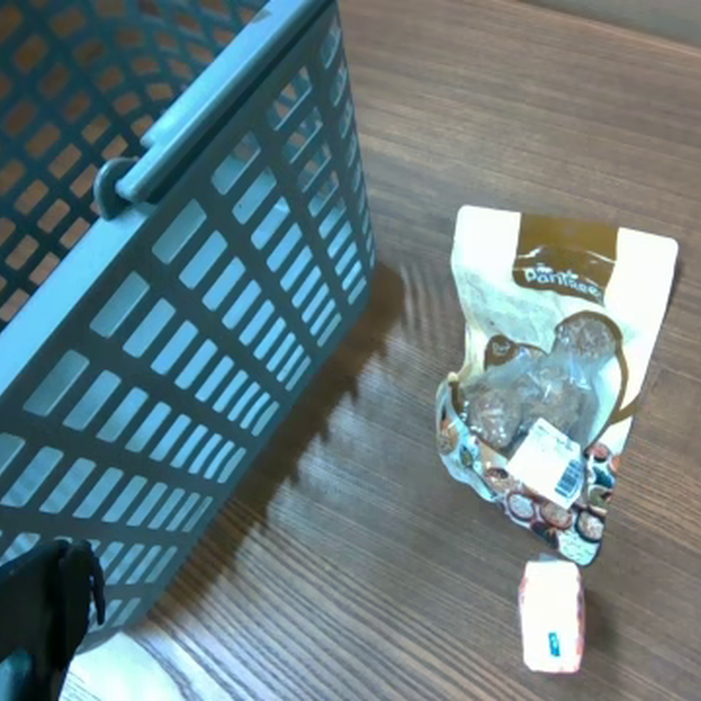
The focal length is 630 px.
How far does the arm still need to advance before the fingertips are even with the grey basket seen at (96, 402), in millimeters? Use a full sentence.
The forward distance from the fingertips along the approach axis to the grey basket seen at (96, 402) is 144 millimeters.
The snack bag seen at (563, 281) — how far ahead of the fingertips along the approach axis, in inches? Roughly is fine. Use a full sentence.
Projected onto the approach axis, the distance from the fingertips to the snack bag seen at (563, 281) comes to 13 inches.
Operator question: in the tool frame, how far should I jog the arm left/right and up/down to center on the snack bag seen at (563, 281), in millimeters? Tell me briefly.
Move the gripper 109 millimeters right and 73 millimeters down.
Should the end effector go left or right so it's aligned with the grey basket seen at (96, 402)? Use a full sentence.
With the gripper as reference, the grey basket seen at (96, 402) sits to the left.
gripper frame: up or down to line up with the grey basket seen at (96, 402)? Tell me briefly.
Move down.
